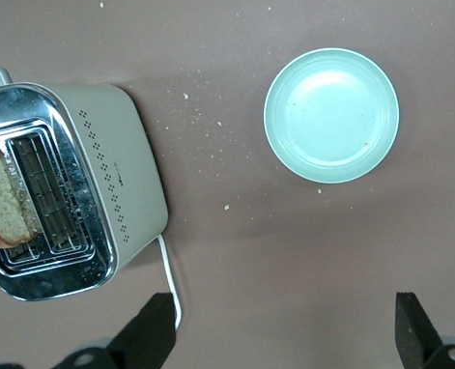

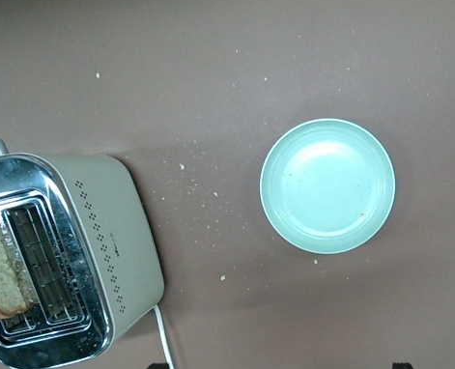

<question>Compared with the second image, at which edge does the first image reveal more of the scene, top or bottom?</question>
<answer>Bottom</answer>
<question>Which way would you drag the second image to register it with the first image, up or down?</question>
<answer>Up</answer>
